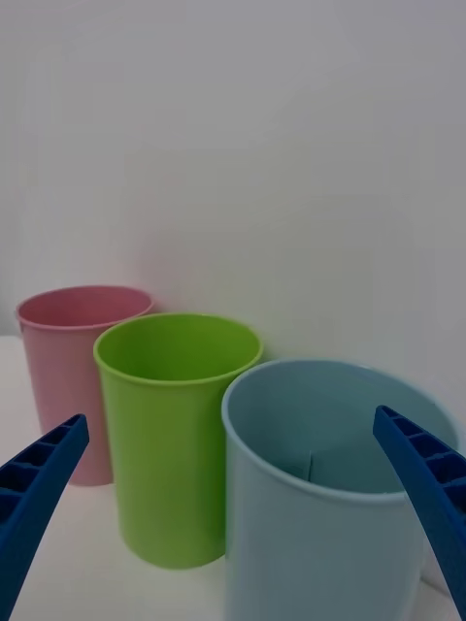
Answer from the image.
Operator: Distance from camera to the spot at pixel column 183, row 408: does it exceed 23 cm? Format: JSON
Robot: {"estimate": true}
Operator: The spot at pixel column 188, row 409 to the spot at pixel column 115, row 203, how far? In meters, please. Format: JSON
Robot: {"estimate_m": 0.356}
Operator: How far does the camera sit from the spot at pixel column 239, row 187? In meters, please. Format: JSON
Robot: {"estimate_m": 0.411}
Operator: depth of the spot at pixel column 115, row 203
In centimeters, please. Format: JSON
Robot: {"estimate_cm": 54.7}
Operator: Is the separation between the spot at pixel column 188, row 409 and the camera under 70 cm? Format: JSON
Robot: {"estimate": true}
